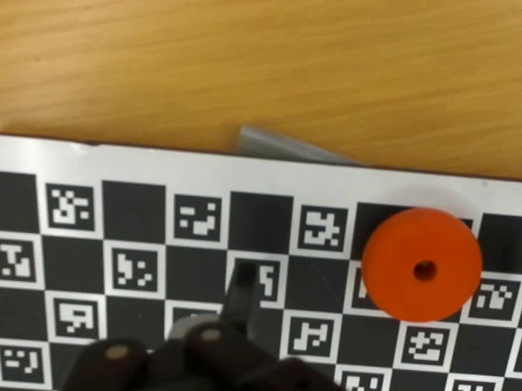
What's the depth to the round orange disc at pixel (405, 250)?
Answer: 6.2 inches.
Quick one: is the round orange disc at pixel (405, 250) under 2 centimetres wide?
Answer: Nope.
